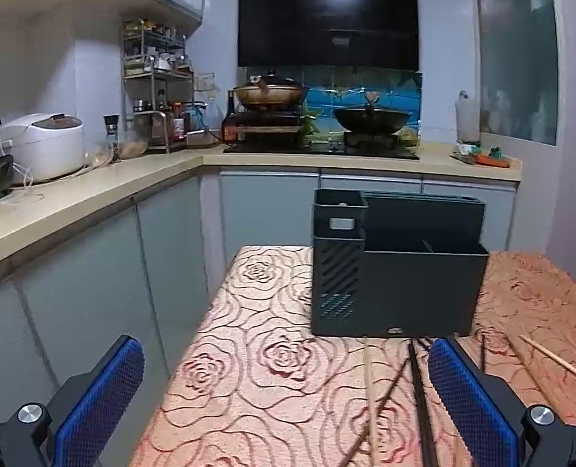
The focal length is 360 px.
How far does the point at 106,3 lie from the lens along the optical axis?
103.4cm

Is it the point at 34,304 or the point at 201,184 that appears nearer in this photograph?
the point at 34,304

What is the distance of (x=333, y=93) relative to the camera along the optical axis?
1636 mm

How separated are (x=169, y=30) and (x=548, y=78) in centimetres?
157.0

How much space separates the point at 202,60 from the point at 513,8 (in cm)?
149.2

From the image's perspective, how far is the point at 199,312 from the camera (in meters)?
1.36

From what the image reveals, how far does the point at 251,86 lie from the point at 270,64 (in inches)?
11.32

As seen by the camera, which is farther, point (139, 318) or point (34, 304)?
point (139, 318)

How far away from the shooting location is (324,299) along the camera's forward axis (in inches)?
15.73

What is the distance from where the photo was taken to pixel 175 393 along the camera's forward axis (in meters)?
0.32

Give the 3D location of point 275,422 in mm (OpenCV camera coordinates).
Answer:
(-11, 169, 287)

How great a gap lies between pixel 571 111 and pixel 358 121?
2.597ft

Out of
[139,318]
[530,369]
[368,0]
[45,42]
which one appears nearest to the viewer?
[530,369]

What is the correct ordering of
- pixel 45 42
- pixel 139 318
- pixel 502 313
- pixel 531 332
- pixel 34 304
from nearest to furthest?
pixel 531 332 < pixel 502 313 < pixel 34 304 < pixel 139 318 < pixel 45 42

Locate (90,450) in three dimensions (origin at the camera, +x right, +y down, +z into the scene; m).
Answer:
(-0.050, 0.054, 0.067)

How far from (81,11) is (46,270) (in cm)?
101.8

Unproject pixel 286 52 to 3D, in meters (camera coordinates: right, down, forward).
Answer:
(-0.004, -0.835, 1.489)

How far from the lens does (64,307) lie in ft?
1.97

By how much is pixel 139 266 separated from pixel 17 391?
0.50 meters

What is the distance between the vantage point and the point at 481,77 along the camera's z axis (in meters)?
1.45

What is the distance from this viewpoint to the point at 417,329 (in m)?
0.40

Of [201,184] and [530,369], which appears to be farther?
[201,184]

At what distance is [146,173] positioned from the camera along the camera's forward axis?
91.9 cm
